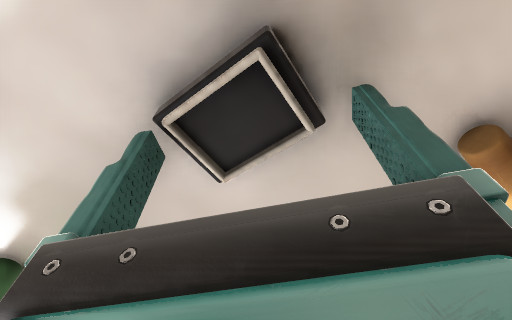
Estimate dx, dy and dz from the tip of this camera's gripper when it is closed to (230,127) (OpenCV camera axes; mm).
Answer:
(-12, 1, 2)

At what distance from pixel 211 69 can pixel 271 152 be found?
0.056 metres

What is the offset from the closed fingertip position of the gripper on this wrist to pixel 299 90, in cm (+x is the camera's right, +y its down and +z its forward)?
(2.5, -1.7, -1.1)

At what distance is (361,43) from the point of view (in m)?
0.143

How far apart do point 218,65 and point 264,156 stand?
0.183ft

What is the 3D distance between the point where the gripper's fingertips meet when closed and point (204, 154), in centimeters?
3.4

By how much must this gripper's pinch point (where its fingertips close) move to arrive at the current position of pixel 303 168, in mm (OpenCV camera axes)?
(37, 26, 41)

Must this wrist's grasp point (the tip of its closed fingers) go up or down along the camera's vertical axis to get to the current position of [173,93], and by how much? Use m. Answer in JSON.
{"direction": "up", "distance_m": 0.019}

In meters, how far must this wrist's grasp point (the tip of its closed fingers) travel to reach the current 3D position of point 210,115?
0.023

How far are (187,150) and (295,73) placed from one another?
7.7cm

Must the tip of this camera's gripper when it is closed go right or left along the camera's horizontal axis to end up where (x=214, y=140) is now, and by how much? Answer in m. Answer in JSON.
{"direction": "left", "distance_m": 0.022}

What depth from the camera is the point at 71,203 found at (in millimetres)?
211

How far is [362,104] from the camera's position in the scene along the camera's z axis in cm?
12.5

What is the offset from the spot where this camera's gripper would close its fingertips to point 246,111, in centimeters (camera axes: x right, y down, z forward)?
(-0.3, -0.7, -0.4)

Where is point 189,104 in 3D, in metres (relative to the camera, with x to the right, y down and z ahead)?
(-0.034, -0.028, 0.137)

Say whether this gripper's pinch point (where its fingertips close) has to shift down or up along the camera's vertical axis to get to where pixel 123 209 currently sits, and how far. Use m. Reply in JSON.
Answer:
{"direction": "down", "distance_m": 0.041}

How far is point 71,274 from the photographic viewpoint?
6.4 centimetres

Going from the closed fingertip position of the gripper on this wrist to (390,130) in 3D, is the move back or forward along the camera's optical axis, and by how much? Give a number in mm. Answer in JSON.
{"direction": "back", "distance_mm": 49}

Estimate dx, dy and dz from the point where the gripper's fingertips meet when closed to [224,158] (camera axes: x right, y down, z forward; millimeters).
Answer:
(-17, 19, 15)

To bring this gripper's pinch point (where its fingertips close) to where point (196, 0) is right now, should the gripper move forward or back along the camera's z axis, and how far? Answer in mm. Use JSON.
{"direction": "back", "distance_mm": 22}
